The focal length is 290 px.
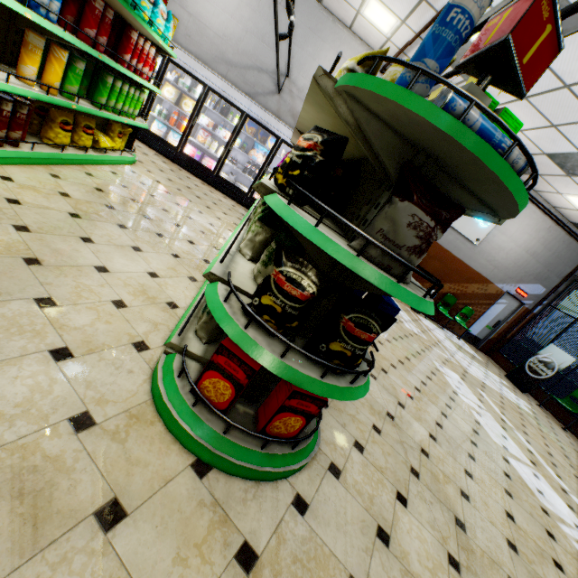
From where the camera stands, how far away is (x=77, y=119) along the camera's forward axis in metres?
3.70

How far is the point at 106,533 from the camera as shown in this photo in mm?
1115

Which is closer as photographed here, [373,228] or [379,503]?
[373,228]

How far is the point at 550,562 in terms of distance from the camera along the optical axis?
8.48 ft

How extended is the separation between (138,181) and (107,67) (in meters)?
1.54

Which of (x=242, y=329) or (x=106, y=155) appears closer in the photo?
(x=242, y=329)

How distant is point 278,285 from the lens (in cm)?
142

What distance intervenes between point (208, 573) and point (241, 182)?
8354mm

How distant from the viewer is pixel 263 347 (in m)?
1.39

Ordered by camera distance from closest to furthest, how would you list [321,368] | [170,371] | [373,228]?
[373,228]
[321,368]
[170,371]

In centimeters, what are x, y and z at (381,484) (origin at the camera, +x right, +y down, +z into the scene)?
(70, 148, 218)

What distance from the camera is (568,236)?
942 cm

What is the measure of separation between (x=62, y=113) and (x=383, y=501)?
509 centimetres

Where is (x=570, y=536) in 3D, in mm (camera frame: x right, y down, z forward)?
(3088, 2721, 3172)

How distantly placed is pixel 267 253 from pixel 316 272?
55 centimetres

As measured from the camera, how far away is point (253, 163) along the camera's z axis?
8.13m

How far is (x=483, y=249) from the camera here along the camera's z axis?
376 inches

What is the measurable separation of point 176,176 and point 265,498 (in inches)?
258

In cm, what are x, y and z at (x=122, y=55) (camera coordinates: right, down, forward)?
(-213, -298, 369)

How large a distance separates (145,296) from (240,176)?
6697 millimetres

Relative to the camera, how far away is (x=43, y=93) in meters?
2.88

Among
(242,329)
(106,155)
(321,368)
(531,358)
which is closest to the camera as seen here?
(242,329)
